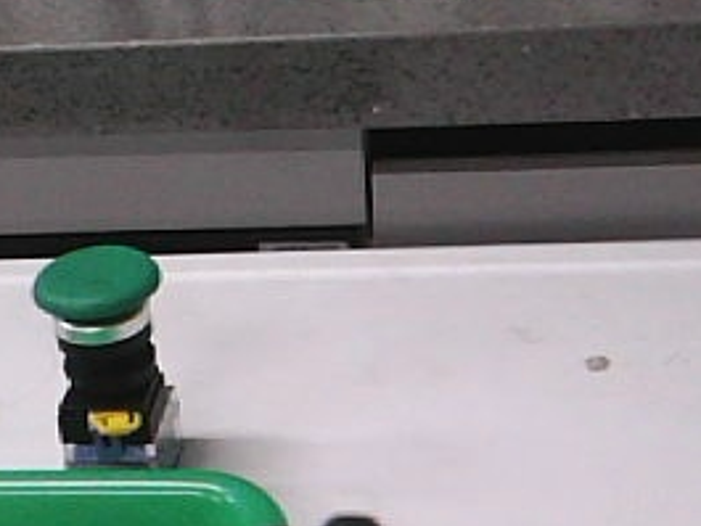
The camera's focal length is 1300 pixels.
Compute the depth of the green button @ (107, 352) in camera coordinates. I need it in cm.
around 38.3 cm
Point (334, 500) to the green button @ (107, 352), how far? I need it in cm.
around 8.6 cm
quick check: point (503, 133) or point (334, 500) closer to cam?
point (334, 500)
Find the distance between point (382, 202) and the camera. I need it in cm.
around 55.6 cm
